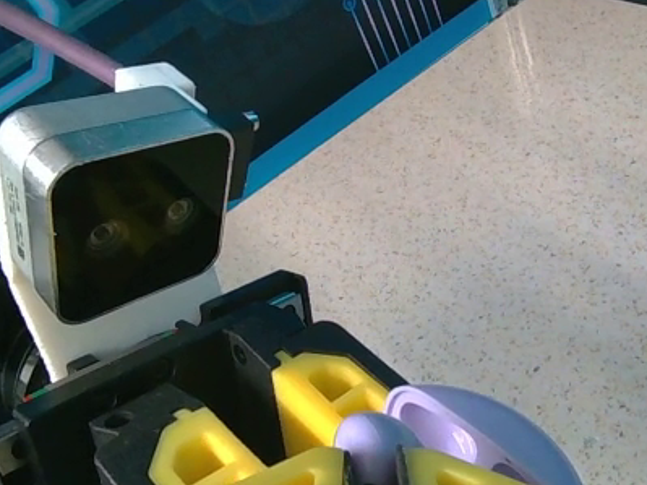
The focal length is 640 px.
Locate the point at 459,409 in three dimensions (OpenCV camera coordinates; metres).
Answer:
(0.026, 0.032, 0.120)

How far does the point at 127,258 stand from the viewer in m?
0.140

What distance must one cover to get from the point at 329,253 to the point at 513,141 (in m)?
0.209

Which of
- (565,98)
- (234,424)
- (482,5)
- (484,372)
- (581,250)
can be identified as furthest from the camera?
(482,5)

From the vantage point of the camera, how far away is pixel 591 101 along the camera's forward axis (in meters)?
0.603

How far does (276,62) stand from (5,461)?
0.661 metres

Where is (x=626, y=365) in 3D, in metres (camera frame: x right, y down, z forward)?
(0.202, 0.082, 0.409)

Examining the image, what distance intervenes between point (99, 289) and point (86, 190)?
27mm

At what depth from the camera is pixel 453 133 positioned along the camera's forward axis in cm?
65.7

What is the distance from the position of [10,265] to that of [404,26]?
29.33 inches

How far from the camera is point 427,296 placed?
52.1 centimetres

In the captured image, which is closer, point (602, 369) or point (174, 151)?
point (174, 151)

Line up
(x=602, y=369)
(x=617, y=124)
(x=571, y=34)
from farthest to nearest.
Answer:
(x=571, y=34), (x=617, y=124), (x=602, y=369)

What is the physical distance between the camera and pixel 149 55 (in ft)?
2.264

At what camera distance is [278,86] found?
76.9 centimetres

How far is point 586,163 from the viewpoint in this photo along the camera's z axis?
550 millimetres

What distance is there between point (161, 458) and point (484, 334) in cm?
37.6

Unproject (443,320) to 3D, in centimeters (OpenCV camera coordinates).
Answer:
(9.5, 6.2, 49.8)

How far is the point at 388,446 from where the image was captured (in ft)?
0.296

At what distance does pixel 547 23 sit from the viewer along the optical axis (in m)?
0.728

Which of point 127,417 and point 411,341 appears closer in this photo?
point 127,417

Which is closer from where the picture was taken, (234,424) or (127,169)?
(127,169)

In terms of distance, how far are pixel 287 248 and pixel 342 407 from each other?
1.606 ft
